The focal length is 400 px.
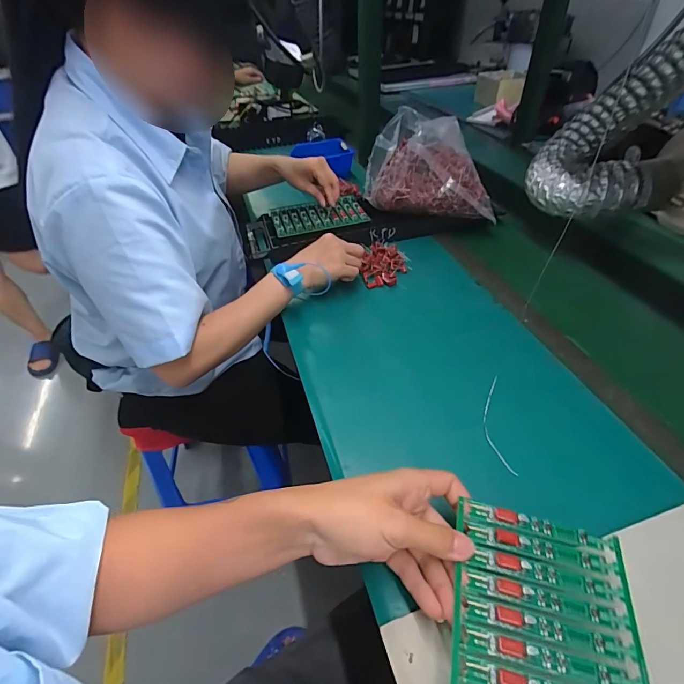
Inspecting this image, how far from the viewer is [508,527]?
0.31m

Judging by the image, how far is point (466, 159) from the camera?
0.68 metres

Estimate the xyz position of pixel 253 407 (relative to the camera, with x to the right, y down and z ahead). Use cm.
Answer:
(-16.7, 12.4, 75.5)

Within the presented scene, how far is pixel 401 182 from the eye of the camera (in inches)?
27.02

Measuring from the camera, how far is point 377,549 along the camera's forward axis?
278mm

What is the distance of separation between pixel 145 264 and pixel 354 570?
874 millimetres

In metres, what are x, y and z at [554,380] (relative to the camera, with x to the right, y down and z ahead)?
(0.238, 0.044, 0.451)

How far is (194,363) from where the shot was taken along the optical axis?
516mm

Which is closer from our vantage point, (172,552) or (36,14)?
(172,552)

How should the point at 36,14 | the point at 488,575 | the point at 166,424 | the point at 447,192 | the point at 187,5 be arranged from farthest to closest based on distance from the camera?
the point at 166,424
the point at 447,192
the point at 36,14
the point at 187,5
the point at 488,575

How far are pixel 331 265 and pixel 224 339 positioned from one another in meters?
0.18

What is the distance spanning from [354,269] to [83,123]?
359 millimetres

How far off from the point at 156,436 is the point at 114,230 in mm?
523

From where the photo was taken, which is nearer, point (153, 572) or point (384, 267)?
point (153, 572)

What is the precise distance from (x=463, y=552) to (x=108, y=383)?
24.23 inches

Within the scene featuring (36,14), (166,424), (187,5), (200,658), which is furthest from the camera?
(200,658)

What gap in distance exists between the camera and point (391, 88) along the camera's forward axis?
5.227 ft

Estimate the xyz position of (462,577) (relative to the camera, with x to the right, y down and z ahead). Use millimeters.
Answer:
(86, 167, 285)

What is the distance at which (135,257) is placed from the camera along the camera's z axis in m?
0.45

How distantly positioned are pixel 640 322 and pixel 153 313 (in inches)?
26.96

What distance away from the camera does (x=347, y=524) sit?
0.28 metres

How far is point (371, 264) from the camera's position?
0.63 meters

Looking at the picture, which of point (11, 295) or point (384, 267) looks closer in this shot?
point (384, 267)
